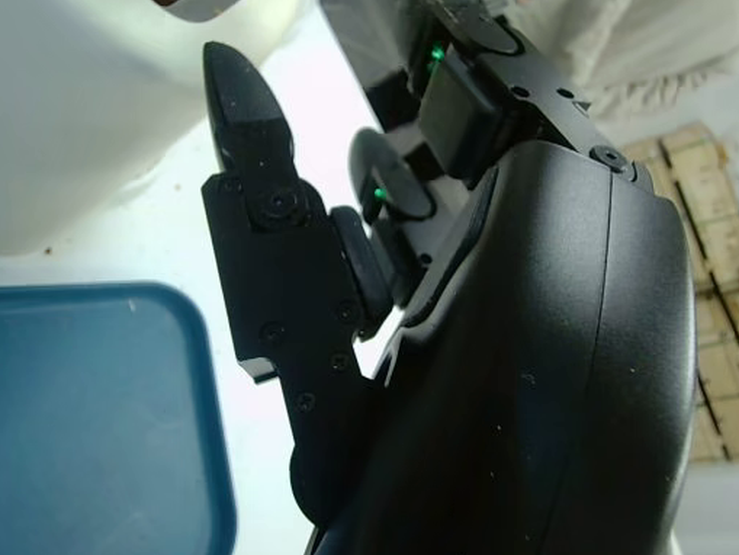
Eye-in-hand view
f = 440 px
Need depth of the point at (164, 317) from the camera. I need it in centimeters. about 25 centimeters
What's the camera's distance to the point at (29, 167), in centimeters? about 15 centimeters
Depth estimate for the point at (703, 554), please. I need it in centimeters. about 256 centimeters
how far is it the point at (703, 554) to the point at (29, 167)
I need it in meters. about 3.57 meters
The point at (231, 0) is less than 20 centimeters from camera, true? yes
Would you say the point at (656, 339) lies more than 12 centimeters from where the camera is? no
